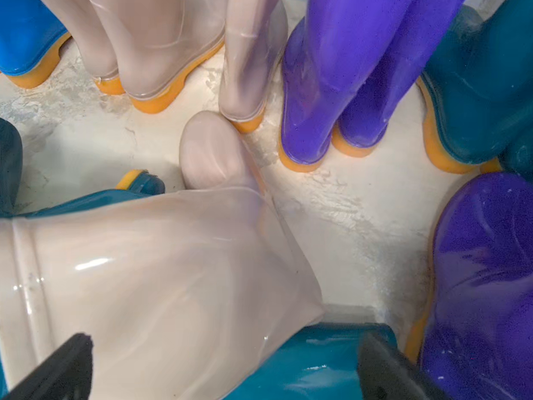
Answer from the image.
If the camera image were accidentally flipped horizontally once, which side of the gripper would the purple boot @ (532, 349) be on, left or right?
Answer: left
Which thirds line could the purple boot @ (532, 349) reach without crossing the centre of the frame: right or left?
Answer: right
